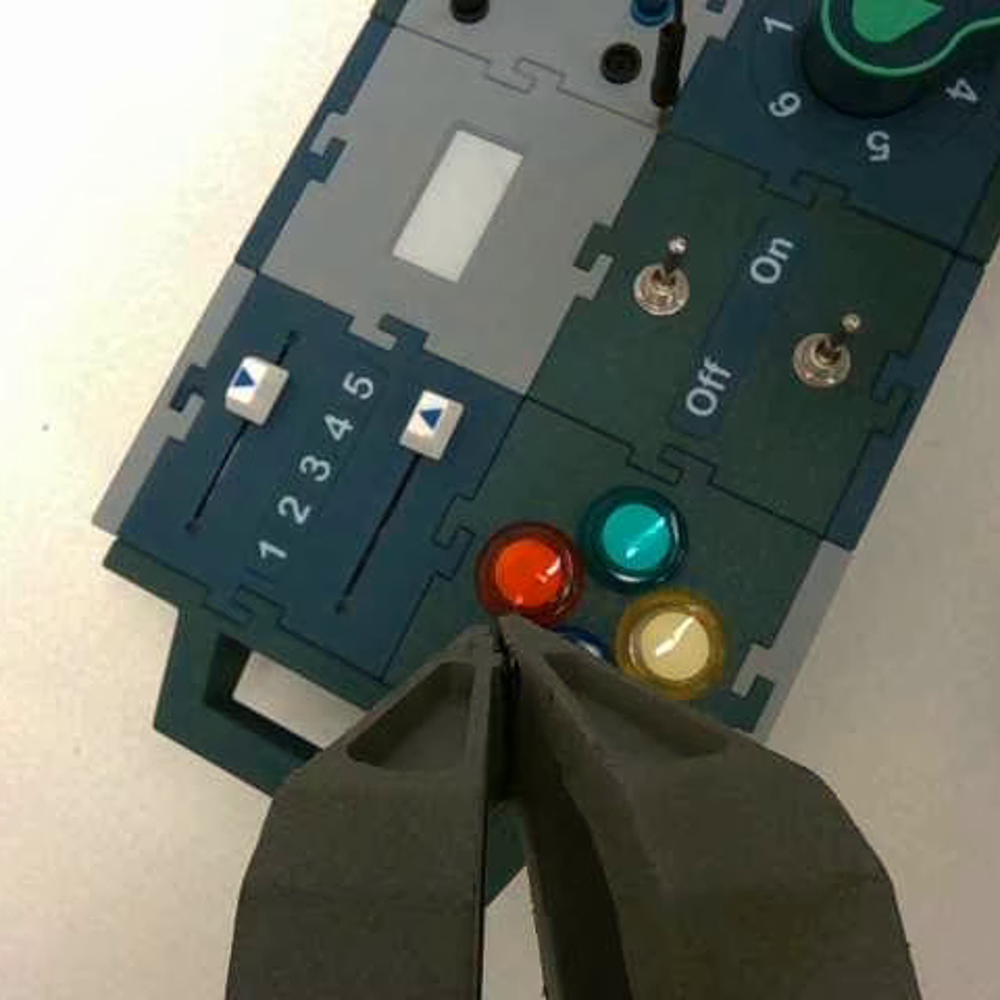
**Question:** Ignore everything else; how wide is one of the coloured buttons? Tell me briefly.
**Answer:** About 3.1 cm, judging by the image.

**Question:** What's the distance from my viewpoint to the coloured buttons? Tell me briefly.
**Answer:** Its depth is about 26.7 cm.

